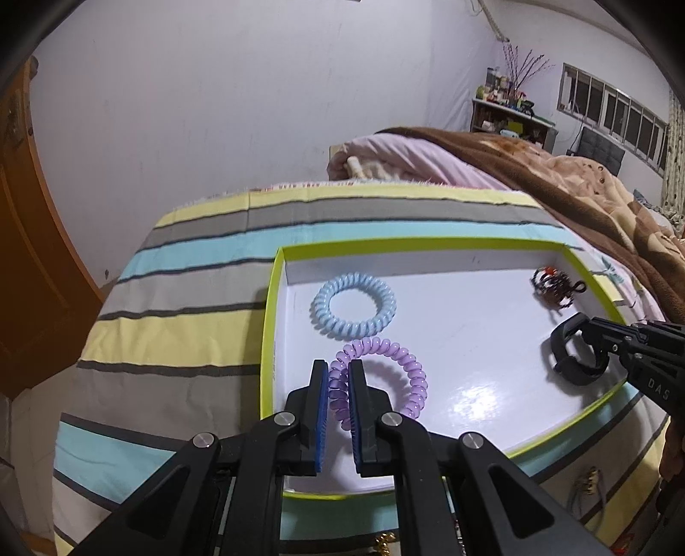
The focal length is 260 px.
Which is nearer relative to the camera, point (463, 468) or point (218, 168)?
point (463, 468)

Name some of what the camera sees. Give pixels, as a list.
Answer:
- pale blue spiral hair tie (353, 310)
- purple spiral hair tie (407, 368)

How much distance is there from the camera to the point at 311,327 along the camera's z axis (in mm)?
165

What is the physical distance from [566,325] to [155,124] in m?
1.22

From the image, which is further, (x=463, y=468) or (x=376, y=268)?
(x=376, y=268)

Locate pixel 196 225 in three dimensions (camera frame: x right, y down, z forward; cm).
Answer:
(-17.0, -6.5, 27.3)

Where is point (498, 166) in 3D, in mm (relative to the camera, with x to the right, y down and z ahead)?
(373, -277, 515)

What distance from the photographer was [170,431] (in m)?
0.11

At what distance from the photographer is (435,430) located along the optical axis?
0.374ft

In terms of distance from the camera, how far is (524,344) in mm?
152

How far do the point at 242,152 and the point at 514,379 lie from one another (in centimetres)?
120.5

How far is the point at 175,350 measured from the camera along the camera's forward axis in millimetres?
149

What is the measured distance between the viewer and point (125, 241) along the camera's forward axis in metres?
0.85

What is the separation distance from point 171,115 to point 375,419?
45.48 inches

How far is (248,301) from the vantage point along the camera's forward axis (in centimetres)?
18.4

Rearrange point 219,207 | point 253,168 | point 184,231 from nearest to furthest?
point 184,231 → point 219,207 → point 253,168

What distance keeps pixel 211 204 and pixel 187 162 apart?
829 millimetres

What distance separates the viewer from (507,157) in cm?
56.6
